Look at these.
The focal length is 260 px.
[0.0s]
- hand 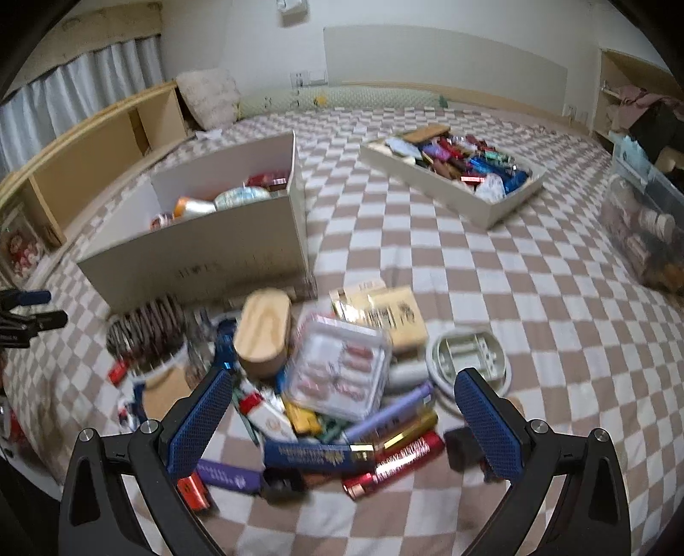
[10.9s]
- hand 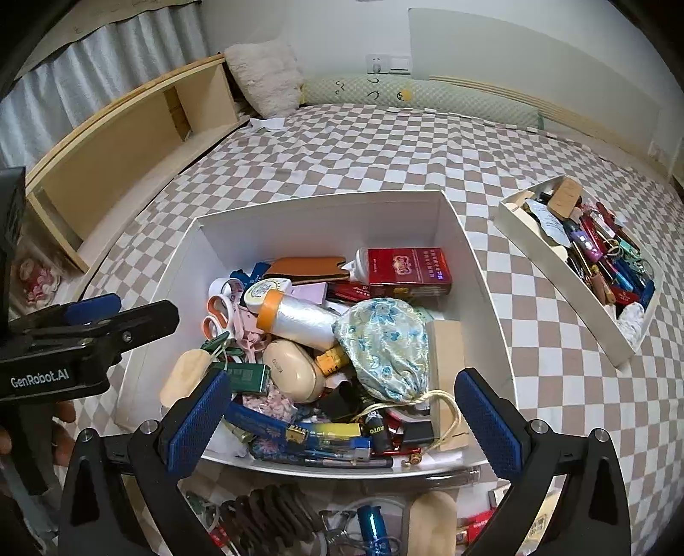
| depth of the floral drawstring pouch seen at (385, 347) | 22.0 centimeters. |
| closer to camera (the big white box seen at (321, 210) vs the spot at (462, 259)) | The spot at (462, 259). |
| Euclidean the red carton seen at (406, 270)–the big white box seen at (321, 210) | 11.7 centimeters. |
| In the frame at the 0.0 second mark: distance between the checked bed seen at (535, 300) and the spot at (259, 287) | 31.0 centimeters. |
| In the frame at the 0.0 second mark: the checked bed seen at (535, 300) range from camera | 24.6 centimeters. |
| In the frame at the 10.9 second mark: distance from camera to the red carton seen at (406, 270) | 27.8 centimeters. |
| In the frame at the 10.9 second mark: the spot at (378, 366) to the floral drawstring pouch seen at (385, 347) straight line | 1.8 centimeters. |
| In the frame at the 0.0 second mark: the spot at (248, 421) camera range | 19.0 centimeters. |
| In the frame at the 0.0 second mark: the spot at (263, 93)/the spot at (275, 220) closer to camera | The spot at (275, 220). |
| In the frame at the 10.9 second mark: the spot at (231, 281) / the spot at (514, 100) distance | 108.3 centimeters. |
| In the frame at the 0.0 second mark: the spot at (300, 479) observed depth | 14.7 centimeters. |
